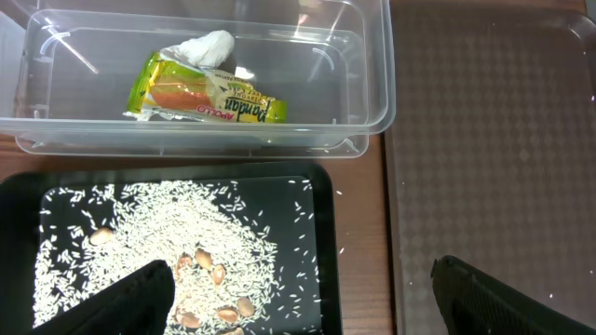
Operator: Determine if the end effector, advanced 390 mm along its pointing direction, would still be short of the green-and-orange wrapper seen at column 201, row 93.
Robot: nope
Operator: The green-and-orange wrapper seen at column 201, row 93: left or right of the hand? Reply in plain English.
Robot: With respect to the fingers, the green-and-orange wrapper seen at column 201, row 93 is located on the left.
